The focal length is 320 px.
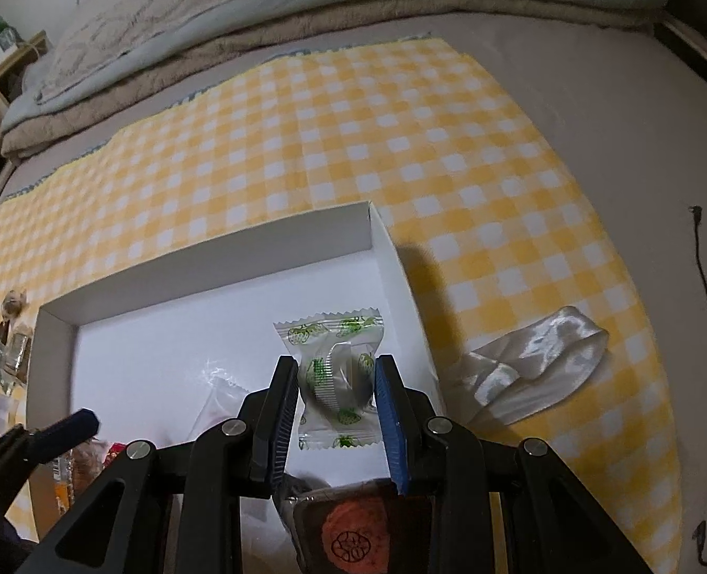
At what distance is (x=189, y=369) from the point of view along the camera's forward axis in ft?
0.694

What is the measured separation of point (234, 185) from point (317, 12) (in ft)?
1.553

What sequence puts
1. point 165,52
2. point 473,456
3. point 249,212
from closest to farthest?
point 473,456 → point 249,212 → point 165,52

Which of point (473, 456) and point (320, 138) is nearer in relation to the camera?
point (473, 456)

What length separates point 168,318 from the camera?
0.757 ft

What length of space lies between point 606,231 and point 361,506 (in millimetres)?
278

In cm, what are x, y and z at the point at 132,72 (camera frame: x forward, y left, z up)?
(45.1, 46.5, 46.3)

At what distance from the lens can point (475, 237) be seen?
230 mm

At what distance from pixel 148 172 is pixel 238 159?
135 millimetres

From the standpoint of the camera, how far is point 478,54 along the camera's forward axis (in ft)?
1.230

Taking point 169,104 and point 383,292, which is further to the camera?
point 169,104

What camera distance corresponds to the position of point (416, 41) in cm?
37.3

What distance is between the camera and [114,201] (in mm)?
312

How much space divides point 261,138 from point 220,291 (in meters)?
0.179

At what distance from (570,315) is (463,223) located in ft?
0.354

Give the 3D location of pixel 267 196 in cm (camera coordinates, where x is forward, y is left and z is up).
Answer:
(27.5, 7.7, 8.2)

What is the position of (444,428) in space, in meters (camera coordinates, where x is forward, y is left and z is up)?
(0.077, -0.024, -0.037)

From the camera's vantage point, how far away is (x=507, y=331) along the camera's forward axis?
0.196 metres

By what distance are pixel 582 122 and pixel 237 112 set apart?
17.33 inches

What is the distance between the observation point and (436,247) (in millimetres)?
232

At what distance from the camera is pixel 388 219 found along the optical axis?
0.817 ft

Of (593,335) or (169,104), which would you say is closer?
(593,335)

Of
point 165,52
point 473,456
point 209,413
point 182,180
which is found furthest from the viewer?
point 165,52
